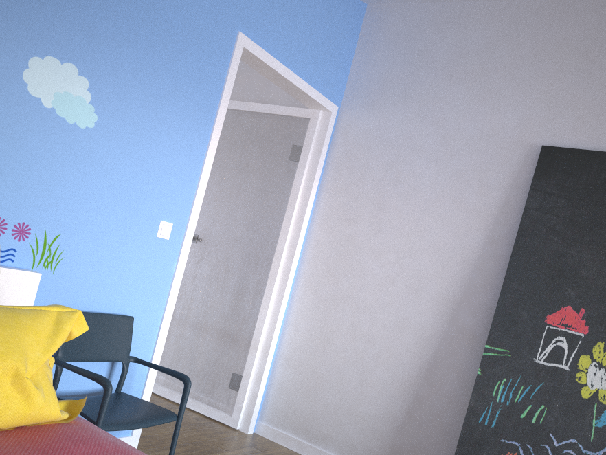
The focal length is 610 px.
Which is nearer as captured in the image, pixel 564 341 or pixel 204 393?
pixel 564 341

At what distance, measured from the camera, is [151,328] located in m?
2.90

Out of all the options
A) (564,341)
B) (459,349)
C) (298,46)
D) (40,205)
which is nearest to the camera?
(40,205)

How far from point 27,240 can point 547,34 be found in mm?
2792

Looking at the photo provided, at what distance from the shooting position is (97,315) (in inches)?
101

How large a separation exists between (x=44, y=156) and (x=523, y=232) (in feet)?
7.43

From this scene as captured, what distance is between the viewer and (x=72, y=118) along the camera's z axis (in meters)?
2.37

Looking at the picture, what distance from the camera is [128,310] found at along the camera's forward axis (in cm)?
276

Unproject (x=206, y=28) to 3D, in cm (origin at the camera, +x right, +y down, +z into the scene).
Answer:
(-45, -92, 287)

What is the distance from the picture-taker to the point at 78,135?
2404mm

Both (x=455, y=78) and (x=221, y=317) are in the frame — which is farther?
(x=221, y=317)

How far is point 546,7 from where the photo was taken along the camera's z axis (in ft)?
11.0

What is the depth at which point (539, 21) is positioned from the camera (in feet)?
11.1

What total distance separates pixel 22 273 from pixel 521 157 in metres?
2.49

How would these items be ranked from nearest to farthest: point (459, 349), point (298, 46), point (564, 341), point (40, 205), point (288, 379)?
point (40, 205) < point (564, 341) < point (459, 349) < point (298, 46) < point (288, 379)

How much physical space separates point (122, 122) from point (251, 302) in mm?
1638

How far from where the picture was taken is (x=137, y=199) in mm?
2698

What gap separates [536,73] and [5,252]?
2.75m

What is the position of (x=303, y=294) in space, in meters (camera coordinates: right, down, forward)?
(0.00, 0.42, 3.81)

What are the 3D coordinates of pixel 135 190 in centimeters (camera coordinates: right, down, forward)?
(-74, -16, 268)

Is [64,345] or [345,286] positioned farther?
[345,286]

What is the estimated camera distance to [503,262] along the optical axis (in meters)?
3.20

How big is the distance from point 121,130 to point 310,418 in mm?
2036
